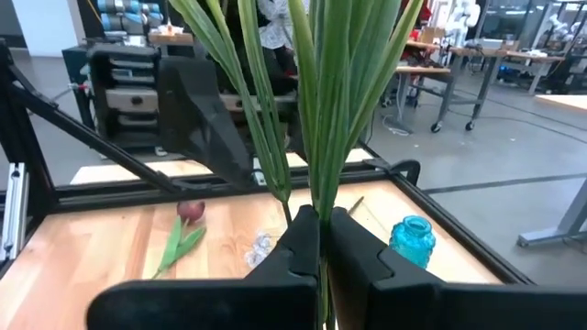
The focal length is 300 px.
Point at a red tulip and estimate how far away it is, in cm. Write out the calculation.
Location: (190, 209)
Opposite edges: (178, 213), (203, 212)
Size in pixels = √((203 - 178)² + (213 - 212)²) = 25 px
Physical size ≈ 4.2 cm
Distance = focal length · physical size / size in pixels = 300 · 4.2 / 25 = 50.4 cm
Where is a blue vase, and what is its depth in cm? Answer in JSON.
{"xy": [413, 241], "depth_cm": 36.4}
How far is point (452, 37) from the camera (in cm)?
315.7
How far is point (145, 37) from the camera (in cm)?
222.5
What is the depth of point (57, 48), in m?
4.312
